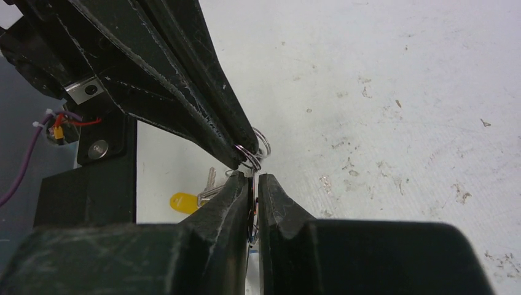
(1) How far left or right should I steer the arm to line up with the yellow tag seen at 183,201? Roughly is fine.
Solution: Left by 9 cm.
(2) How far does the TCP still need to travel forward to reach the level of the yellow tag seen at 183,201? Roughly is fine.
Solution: ~7 cm.
